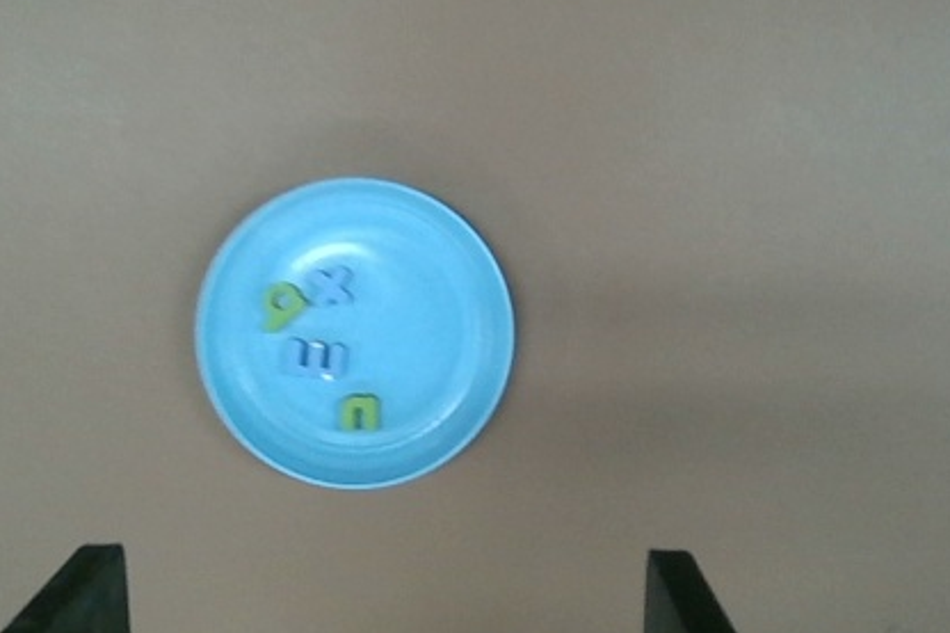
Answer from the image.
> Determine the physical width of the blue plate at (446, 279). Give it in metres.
0.202
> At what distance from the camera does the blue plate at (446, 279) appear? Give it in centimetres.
58.1
